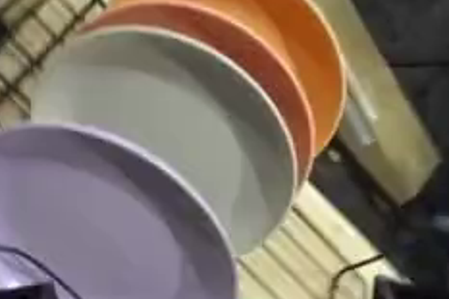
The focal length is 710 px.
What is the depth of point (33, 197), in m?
0.384
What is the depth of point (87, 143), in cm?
33.9
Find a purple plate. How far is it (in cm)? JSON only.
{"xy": [74, 211], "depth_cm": 38.1}
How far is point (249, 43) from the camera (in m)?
0.401
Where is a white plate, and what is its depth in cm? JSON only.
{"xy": [137, 81], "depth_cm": 43.2}
